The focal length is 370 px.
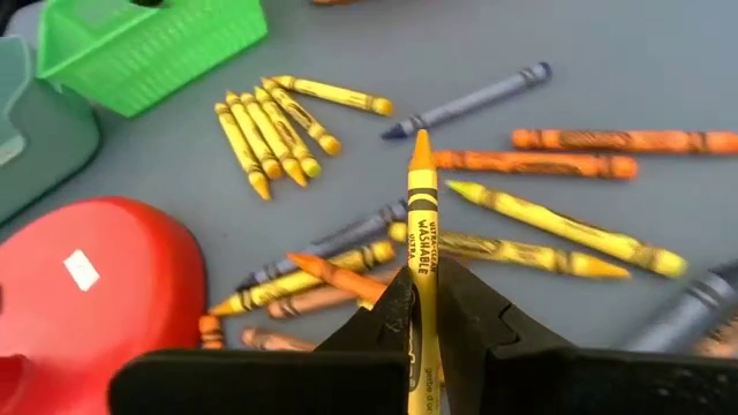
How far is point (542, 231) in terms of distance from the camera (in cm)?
15.5

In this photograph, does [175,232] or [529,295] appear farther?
[175,232]

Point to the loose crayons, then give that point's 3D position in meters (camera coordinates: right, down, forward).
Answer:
[524,253], at (0.060, 0.017, 0.147)

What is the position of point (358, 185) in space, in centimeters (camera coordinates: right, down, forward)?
(-0.7, -1.4, 19.4)

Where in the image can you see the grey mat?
(646, 69)

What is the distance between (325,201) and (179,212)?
0.311 feet

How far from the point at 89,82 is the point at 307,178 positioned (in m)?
0.168

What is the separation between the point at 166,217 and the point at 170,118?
10.3cm

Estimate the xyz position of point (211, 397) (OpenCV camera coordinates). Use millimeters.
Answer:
(-16, 18, 36)

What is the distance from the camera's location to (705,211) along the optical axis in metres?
0.141

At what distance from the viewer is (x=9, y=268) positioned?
199 mm

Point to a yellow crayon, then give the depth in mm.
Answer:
[421,213], 105 mm

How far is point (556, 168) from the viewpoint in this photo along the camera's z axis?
16.2 centimetres

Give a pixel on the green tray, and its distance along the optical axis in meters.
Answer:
(137,46), 0.240 meters

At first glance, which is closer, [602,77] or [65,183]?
[602,77]

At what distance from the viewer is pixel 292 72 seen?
0.254 m

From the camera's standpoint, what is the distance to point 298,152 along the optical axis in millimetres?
207

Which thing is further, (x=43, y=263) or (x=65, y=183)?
(x=65, y=183)

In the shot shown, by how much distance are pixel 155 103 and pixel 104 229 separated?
129 millimetres

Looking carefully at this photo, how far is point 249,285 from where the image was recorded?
0.179 meters

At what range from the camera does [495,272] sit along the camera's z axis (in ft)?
0.503
